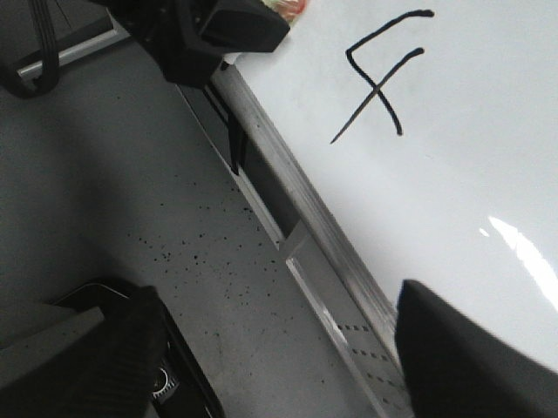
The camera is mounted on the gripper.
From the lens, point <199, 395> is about 39.3in away.
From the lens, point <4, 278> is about 41.4in away.
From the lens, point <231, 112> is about 12.3in away.
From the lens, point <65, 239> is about 43.3in away.
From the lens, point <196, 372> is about 41.5in away.
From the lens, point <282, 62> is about 11.2in away.
